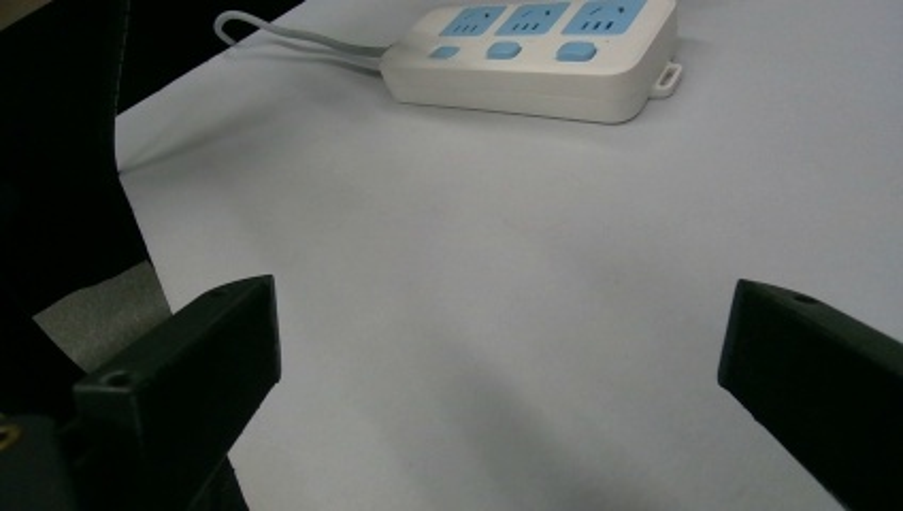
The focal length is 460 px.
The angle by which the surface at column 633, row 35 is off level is 3°.
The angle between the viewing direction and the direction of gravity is 44°.
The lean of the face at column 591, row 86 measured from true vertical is 1°.
